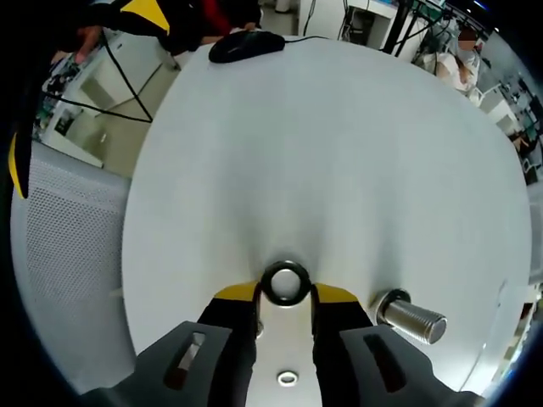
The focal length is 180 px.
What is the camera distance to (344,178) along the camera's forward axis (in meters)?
0.142

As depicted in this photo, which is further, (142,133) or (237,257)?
(142,133)

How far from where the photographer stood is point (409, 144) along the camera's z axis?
5.88 inches

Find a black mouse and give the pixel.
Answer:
(247, 44)

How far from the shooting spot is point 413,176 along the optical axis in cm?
14.1

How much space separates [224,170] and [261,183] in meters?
0.036

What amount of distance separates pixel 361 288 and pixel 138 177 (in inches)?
9.47

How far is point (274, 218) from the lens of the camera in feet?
0.448

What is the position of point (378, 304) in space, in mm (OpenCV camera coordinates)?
(76, 73, 105)

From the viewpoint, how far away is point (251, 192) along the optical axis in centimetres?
14.2

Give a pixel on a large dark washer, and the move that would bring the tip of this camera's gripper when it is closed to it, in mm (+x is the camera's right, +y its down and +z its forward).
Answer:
(286, 282), offset (2, -6, 0)

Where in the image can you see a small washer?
(288, 376)

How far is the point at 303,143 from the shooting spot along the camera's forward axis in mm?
150

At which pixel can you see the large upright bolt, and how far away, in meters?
(411, 316), 0.072 meters

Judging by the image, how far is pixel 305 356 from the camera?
10.9 centimetres

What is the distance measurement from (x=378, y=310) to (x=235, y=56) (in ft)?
1.048

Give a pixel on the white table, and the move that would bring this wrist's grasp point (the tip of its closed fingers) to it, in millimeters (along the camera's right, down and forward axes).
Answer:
(322, 153), offset (35, -109, 22)

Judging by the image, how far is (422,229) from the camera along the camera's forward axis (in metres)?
0.129

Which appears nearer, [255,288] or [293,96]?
[255,288]

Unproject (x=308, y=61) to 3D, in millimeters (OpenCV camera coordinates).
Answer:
(41, -198, 181)

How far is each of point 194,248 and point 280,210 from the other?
76mm
